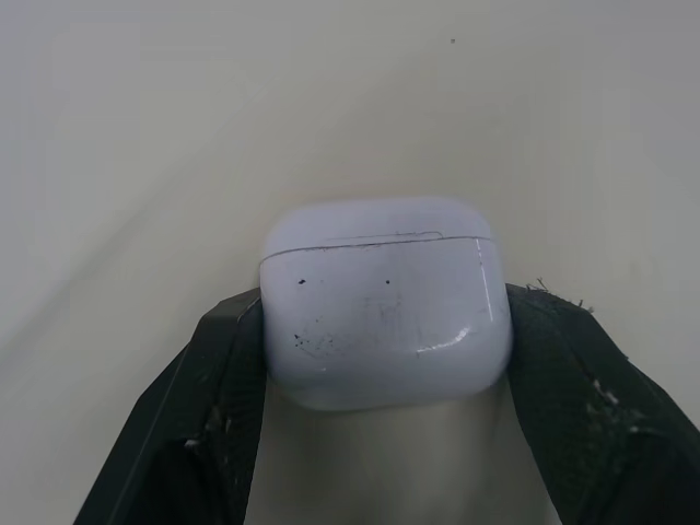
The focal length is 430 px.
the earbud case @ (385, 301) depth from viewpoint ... 8.1cm
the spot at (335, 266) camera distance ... 8.3cm
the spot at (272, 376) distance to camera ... 8.3cm
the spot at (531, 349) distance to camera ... 8.0cm
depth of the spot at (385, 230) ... 8.5cm
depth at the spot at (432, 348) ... 7.8cm
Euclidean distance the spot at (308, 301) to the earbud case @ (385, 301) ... 1.4cm
